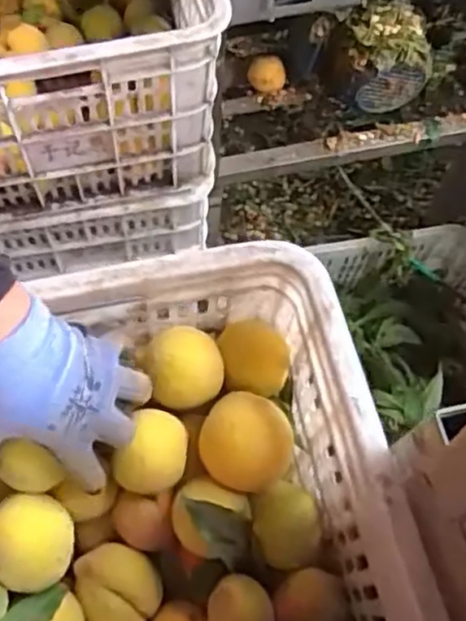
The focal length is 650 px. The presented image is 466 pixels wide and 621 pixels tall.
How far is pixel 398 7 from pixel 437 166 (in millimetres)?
690

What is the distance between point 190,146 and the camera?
0.754 metres

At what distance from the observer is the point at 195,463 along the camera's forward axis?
535 mm

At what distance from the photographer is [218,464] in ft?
1.679

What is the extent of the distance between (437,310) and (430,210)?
0.389 meters

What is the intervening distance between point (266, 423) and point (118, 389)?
11.3cm

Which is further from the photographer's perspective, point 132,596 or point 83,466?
point 132,596

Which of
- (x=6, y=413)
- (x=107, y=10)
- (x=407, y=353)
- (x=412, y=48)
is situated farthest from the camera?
(x=407, y=353)

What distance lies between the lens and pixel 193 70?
0.633m

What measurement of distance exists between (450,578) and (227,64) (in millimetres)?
1021

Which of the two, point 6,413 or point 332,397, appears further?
point 332,397

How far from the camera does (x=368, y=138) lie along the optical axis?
1.195m

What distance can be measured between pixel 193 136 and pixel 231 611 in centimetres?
47.2

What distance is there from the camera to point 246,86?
1.221m

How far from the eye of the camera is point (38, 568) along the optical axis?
0.478m

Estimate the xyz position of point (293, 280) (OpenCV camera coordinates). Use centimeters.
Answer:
(4.4, -2.5, 50.3)

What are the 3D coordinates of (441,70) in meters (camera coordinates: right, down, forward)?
(0.400, -0.469, 1.260)

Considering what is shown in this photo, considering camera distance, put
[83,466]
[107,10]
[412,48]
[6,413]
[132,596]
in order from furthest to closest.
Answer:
[412,48] > [107,10] > [132,596] > [83,466] > [6,413]

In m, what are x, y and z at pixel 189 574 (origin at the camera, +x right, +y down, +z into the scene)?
(-0.038, 0.202, 0.557)

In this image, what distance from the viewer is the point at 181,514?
1.700 ft

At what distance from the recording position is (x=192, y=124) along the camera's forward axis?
0.715m

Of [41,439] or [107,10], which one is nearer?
[41,439]

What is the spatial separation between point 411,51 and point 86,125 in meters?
0.661
